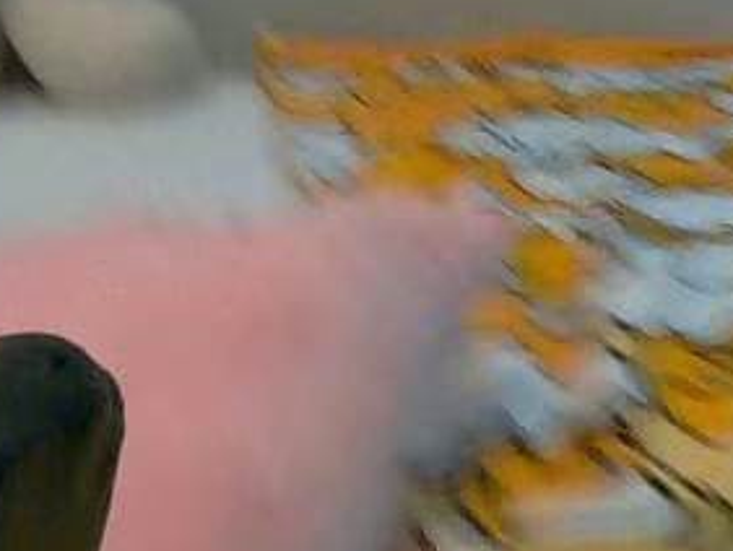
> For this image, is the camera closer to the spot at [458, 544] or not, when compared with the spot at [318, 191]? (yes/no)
yes
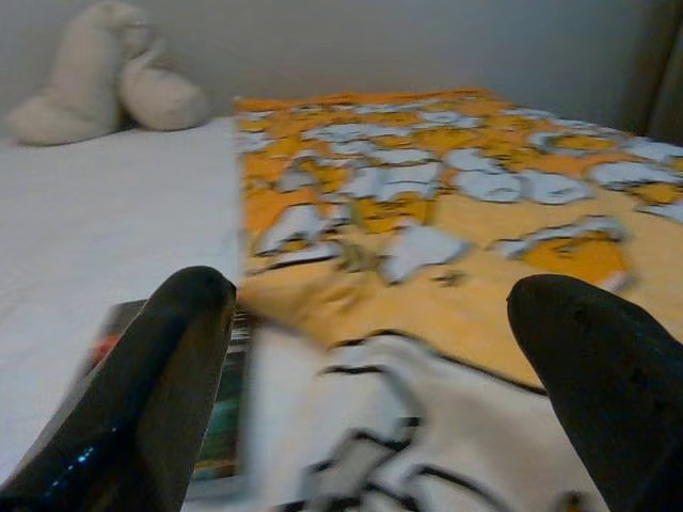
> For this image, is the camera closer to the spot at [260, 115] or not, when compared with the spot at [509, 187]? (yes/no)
no
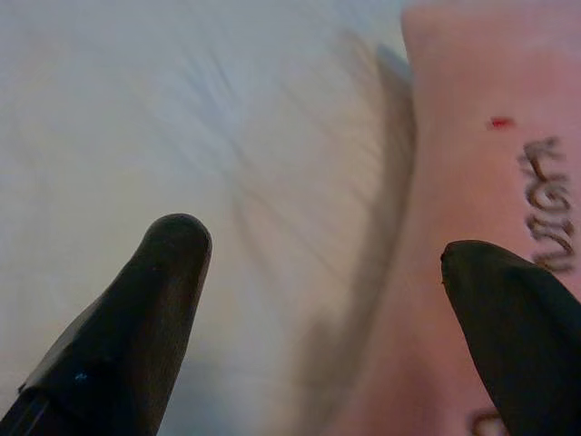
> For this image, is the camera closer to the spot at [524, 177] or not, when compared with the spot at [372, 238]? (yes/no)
yes
